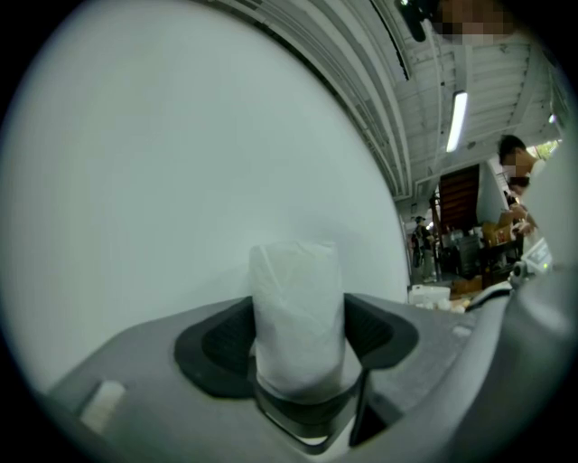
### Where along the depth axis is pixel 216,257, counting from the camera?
roughly 10.5 centimeters

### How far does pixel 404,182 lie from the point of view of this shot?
roughly 237.3 centimeters

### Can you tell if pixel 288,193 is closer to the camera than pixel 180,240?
no

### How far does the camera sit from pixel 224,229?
roughly 11.6 centimeters

